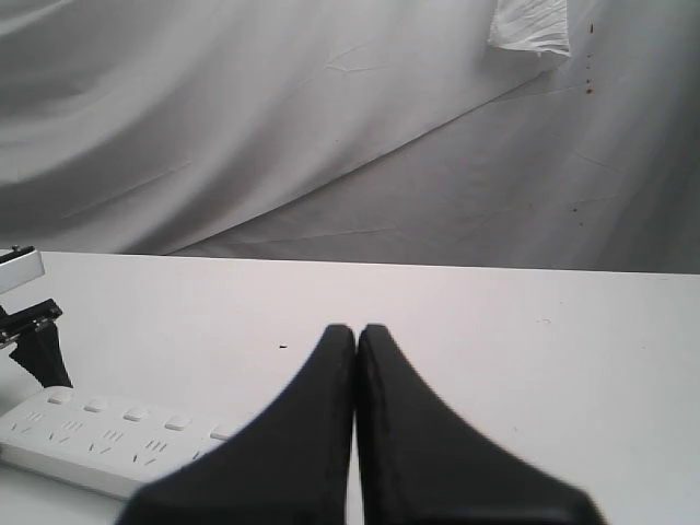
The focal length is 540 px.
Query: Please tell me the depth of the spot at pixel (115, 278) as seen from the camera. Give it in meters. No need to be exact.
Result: 0.79
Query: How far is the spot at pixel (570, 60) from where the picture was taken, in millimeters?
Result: 1061
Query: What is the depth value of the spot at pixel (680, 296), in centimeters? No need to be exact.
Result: 59
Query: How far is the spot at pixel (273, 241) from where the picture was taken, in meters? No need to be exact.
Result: 1.39
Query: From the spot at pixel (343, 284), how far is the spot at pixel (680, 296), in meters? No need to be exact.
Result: 0.38
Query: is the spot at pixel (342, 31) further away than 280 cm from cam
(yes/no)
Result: no
